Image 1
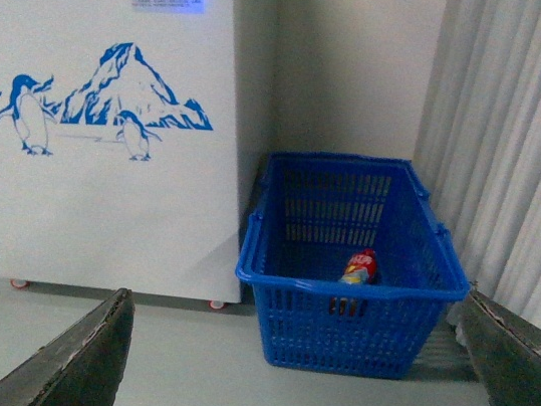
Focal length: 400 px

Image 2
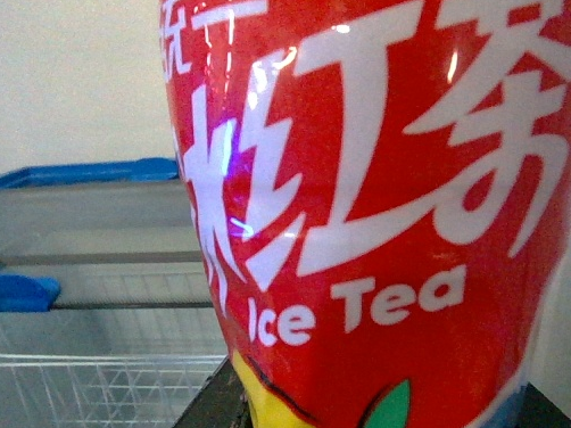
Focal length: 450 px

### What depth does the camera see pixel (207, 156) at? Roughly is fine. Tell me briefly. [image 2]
7 cm.

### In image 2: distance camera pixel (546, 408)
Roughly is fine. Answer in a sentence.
The camera is 7 cm from pixel (546, 408).

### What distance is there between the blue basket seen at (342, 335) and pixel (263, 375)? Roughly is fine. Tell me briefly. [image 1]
Approximately 18 cm.

